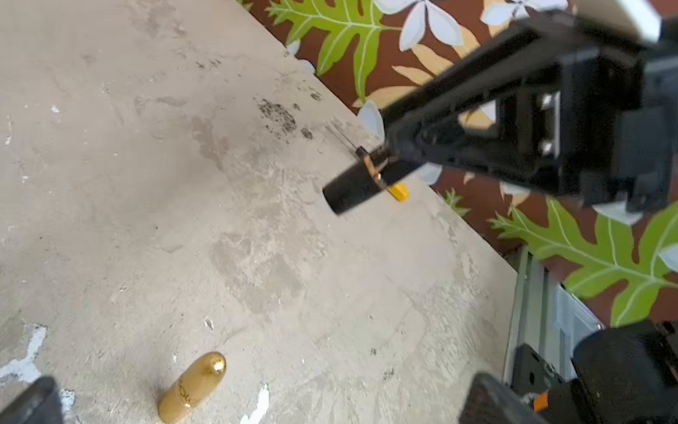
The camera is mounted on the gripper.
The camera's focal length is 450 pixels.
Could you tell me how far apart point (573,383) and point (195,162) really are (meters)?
~0.403m
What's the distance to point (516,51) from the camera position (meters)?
~0.231m
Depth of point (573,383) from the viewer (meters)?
~0.472m
